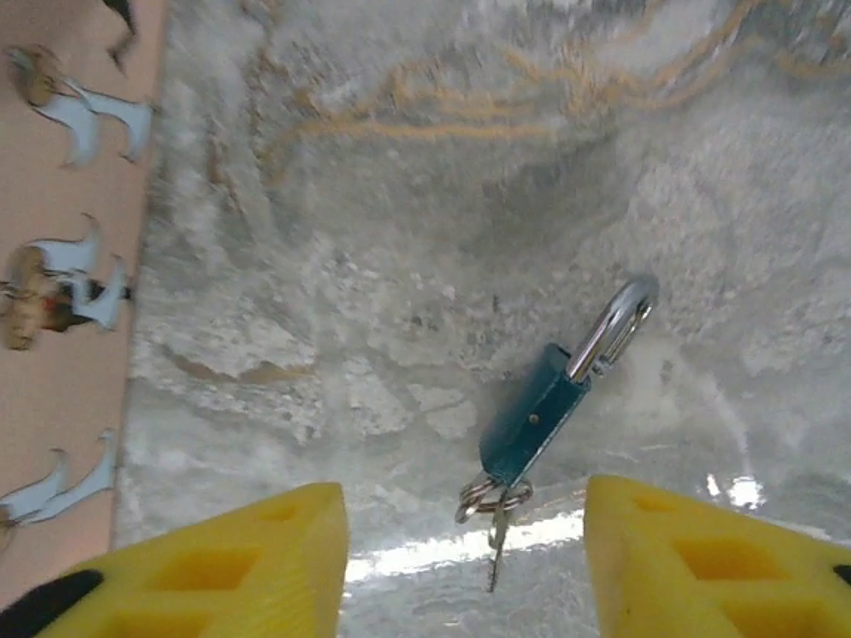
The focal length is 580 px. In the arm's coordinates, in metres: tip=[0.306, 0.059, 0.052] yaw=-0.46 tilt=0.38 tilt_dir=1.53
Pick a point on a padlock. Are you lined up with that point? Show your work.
Padlock: at (535, 411)
Going straight down, the gripper lands at: (488, 443)
Error right in the picture: about 0.010 m
Error up in the picture: about 0.008 m
Picture right, in the arm's axes = (cos(yaw), sin(yaw)) = (cos(-0.46), sin(-0.46)) = (0.896, -0.444)
Picture up, in the arm's axes = (-sin(yaw), cos(yaw)) = (0.444, 0.896)
Move = error right * picture right + error up * picture up = 0.010 * (0.896, -0.444) + 0.008 * (0.444, 0.896) = (0.013, 0.003) m
Goal = tip + move = (0.306, 0.059) + (0.013, 0.003) = (0.319, 0.062) m
Length of the move = sqrt(0.013^2 + 0.003^2) = 0.013 m
Lined up (within 0.02 m)? 0.013 < 0.02, so yes
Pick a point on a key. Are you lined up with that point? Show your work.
Key: at (495, 544)
Going straight down, the gripper lands at: (488, 443)
Error right in the picture: about 0.000 m
Error up in the picture: about -0.029 m
Picture right, in the arm's axes = (cos(yaw), sin(yaw)) = (cos(-0.46), sin(-0.46)) = (0.896, -0.444)
Picture up, in the arm's axes = (-sin(yaw), cos(yaw)) = (0.444, 0.896)
Move = error right * picture right + error up * picture up = 0.000 * (0.896, -0.444) + (-0.029) * (0.444, 0.896) = (-0.013, -0.026) m
Goal = tip + move = (0.306, 0.059) + (-0.013, -0.026) = (0.293, 0.033) m
Length of the move = sqrt((-0.013)^2 + (-0.026)^2) = 0.029 m
Lined up (within 0.02 m)? 0.029 >= 0.02, so no
